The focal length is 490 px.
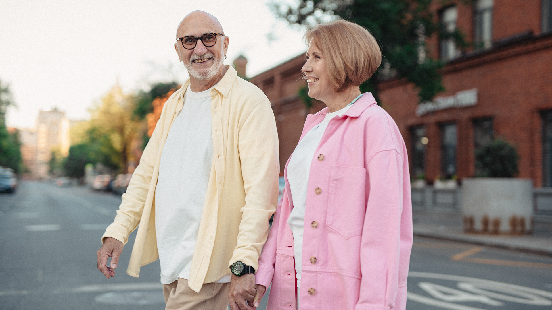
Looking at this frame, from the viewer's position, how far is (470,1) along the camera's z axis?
57.2 ft

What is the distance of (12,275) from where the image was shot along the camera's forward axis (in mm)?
6660

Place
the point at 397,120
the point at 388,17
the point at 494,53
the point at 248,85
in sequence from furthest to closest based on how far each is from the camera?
the point at 397,120 > the point at 494,53 > the point at 388,17 > the point at 248,85

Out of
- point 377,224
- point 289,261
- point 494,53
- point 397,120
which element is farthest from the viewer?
point 397,120

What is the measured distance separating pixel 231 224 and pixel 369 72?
35.7 inches

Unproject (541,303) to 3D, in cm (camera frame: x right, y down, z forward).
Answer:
(293, 164, 540)

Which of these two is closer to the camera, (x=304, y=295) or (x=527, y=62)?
(x=304, y=295)

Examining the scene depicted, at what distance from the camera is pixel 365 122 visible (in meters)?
1.85

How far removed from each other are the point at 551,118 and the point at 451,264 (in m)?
10.5

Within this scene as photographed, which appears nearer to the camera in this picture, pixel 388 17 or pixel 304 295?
pixel 304 295

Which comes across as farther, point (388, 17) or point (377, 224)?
point (388, 17)

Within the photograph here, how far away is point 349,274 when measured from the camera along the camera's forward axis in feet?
5.83

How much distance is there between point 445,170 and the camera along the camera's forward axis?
67.4 ft

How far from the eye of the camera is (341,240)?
1815mm

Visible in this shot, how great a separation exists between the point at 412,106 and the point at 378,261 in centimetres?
2112

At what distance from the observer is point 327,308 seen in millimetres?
1840

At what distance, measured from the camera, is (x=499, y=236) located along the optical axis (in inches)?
445

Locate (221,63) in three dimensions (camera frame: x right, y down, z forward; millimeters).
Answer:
(-269, -453, 2422)

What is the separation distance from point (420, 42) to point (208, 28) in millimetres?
14424

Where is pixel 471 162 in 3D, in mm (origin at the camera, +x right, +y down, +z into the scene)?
(7541, 271, 18859)

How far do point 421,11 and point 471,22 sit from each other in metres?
4.17

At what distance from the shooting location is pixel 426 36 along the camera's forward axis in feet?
53.5

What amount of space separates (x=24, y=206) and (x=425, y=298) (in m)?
21.9
